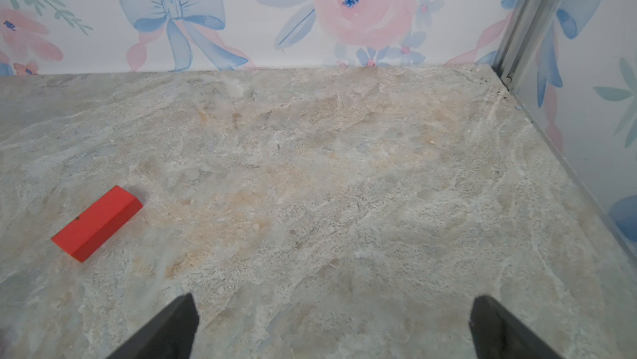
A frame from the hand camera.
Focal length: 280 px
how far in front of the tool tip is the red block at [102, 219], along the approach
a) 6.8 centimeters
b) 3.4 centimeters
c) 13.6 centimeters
c

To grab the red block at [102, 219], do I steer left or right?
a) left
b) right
a

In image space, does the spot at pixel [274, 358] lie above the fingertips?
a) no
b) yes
a

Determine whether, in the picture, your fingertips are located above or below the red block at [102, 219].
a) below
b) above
a

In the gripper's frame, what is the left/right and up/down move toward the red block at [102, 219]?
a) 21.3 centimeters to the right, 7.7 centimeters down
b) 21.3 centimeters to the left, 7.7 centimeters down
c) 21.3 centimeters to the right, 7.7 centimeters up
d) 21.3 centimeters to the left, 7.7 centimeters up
b

